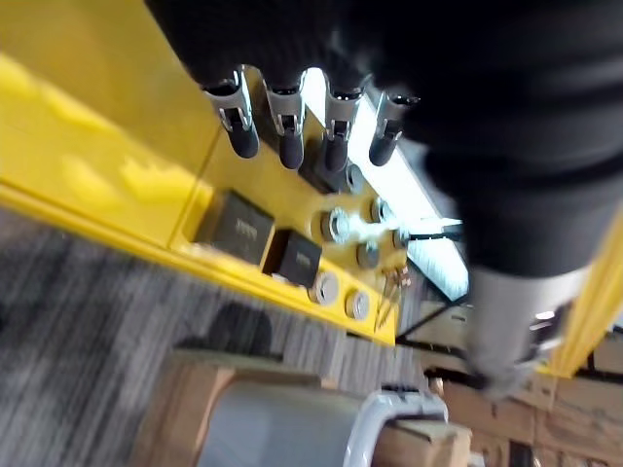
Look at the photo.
Quick one: depth of point (301,74) in cm? Digits only.
8.2
Quick one: depth of point (394,423) in cm? Digits only.
38.3
Quick one: depth of point (588,41) in cm? Digits only.
4.4
Quick one: depth of point (160,306) in cm? Digits only.
66.5
Quick one: depth of point (465,151) in cm? Digits only.
8.7
Quick one: depth of point (536,426) in cm? Digits only.
159.5
